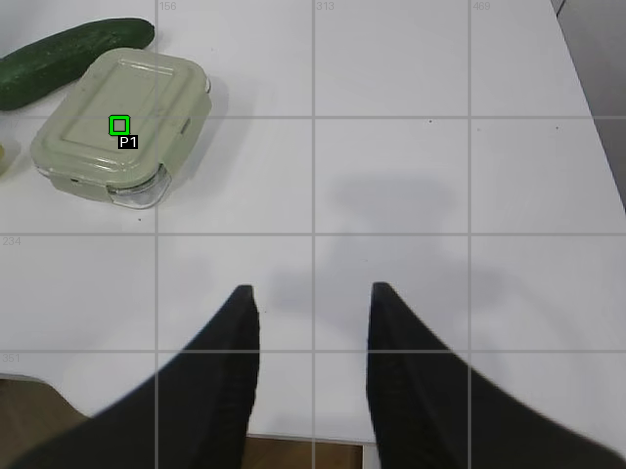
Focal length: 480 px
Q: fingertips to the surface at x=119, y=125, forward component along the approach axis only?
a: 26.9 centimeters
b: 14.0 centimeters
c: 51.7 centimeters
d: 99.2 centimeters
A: a
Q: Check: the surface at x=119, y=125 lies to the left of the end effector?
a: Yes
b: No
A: a
